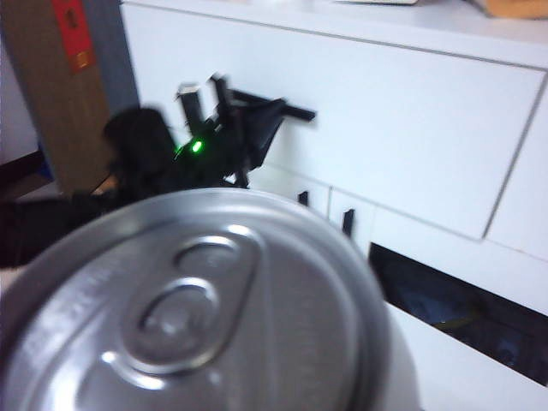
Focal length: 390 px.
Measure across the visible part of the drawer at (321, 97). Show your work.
Physical size ≈ 19.3 cm
Edges: (308, 176), (332, 37)
Size in pixels = √((332 - 308)² + (176 - 37)²) = 141 px
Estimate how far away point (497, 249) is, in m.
0.444
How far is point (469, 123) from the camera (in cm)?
39.7
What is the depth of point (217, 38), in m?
0.550
